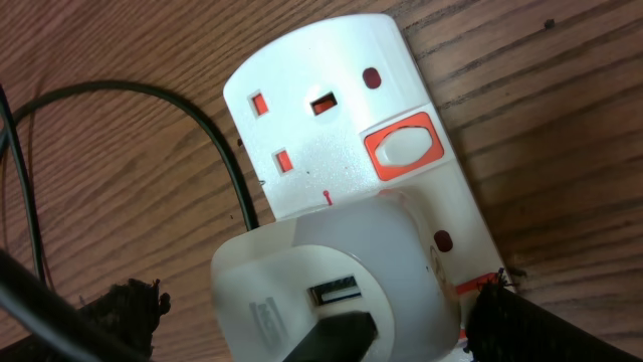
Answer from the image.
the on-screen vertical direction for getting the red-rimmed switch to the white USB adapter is down
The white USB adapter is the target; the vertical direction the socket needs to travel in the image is down.
